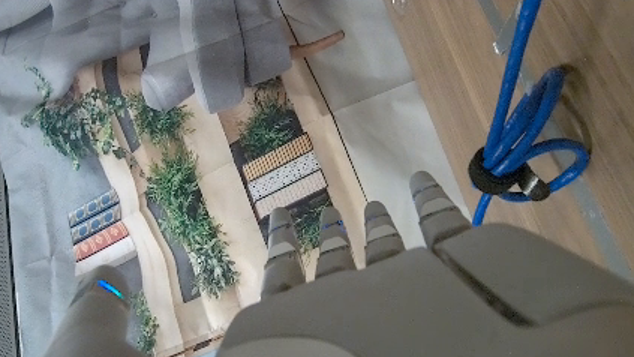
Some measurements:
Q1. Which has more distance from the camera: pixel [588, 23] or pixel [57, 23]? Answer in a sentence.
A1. Pixel [57, 23] is deeper.

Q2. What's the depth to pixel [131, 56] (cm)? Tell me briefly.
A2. Roughly 64.5 cm.

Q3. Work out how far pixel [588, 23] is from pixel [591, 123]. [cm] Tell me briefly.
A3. Estimated: 5.5 cm.

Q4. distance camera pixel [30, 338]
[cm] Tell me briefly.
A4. Estimated at 60.0 cm.

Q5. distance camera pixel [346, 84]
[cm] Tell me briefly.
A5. Estimated at 59.5 cm.

